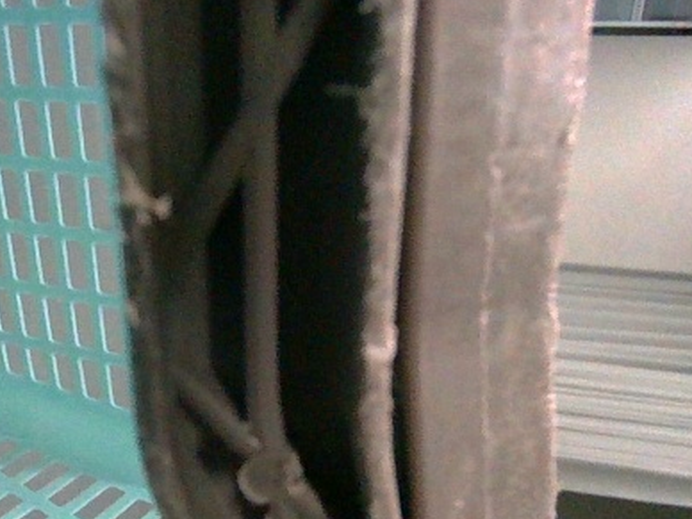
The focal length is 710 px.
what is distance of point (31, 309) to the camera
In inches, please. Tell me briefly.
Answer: From where the picture was taken, point (31, 309) is about 12.2in away.
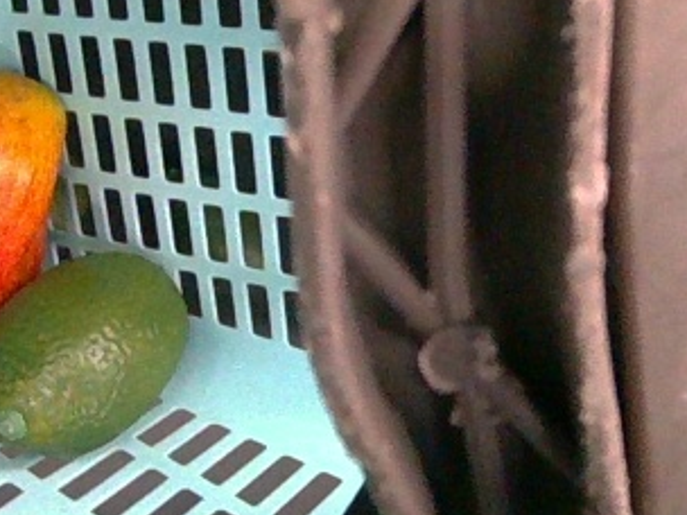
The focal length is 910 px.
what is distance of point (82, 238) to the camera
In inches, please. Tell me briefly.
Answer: From where the picture was taken, point (82, 238) is about 13.8in away.
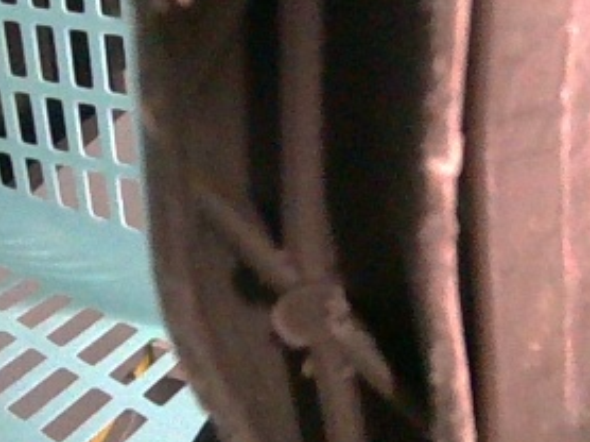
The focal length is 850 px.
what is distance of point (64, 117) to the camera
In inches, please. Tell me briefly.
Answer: From where the picture was taken, point (64, 117) is about 13.0in away.
